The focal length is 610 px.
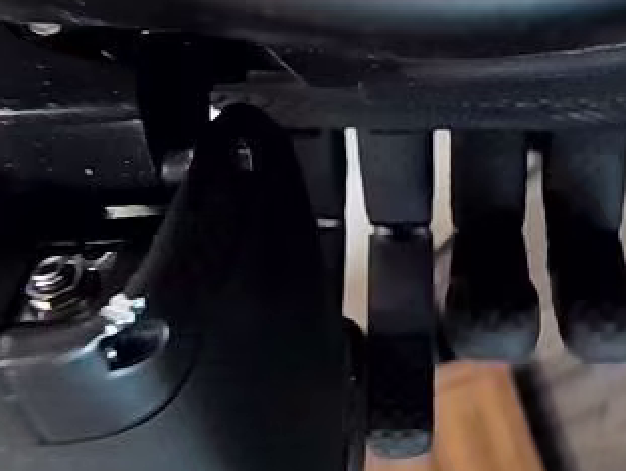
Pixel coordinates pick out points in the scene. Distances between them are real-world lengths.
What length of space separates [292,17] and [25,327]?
3.5 centimetres

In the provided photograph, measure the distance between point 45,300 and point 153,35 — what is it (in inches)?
1.07

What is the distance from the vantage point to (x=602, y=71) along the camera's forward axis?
0.209 feet

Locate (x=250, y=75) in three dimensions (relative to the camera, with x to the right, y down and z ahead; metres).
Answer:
(-0.007, -0.020, 0.075)

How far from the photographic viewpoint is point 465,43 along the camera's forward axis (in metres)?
0.05

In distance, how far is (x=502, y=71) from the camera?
0.220 ft

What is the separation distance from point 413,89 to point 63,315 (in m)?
0.05

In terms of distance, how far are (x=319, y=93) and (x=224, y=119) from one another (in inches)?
0.81

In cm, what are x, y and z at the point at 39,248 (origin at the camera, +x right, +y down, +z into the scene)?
(-2.6, 0.1, 6.3)

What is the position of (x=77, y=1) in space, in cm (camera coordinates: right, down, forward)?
(-2.0, -2.1, 5.5)

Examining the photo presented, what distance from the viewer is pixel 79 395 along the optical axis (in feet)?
0.17

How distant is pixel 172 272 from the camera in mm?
53

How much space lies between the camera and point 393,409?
0.12m

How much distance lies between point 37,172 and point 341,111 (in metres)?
0.04

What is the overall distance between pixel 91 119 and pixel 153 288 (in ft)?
0.06

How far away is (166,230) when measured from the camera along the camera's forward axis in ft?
0.18

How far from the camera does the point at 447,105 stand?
7.9 centimetres

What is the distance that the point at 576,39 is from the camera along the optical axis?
2.06 inches
